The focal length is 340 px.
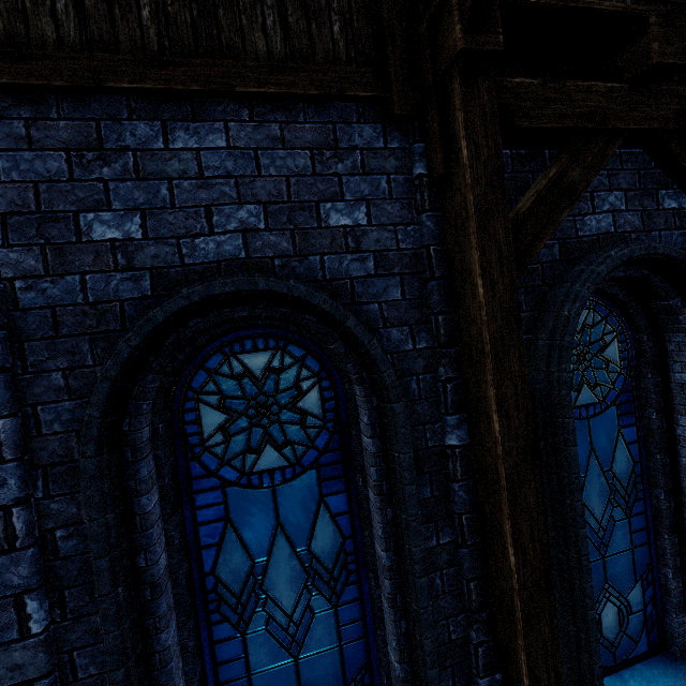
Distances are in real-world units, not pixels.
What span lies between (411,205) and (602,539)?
3.64 m

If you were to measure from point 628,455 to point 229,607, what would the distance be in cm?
387

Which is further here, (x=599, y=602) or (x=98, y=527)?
(x=599, y=602)

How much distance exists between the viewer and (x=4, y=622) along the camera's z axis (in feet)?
6.10

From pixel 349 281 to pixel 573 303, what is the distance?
5.36ft

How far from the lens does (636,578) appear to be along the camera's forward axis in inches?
134

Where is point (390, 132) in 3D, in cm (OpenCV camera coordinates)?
(34, -150, 244)

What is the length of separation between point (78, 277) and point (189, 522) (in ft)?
5.95

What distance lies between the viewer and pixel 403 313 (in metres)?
2.46

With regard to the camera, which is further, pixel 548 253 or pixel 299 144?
pixel 548 253

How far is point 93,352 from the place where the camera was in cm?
202

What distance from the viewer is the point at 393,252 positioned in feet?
8.01

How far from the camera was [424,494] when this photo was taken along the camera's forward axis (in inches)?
97.7

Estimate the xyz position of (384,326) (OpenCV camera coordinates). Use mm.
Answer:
(291, -117, 2422)

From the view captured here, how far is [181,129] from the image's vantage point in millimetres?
2135

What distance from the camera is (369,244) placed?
7.88 ft

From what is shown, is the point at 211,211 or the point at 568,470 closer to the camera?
the point at 211,211

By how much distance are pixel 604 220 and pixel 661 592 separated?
376 centimetres

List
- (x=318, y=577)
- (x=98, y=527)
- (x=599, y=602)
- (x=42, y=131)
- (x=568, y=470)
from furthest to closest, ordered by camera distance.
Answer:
(x=599, y=602) > (x=318, y=577) > (x=568, y=470) > (x=42, y=131) > (x=98, y=527)

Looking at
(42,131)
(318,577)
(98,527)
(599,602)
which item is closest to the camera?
(98,527)

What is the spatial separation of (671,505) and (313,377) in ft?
12.4

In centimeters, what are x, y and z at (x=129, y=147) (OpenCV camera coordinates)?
(-129, -118, 207)

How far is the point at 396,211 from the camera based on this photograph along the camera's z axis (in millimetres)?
2447
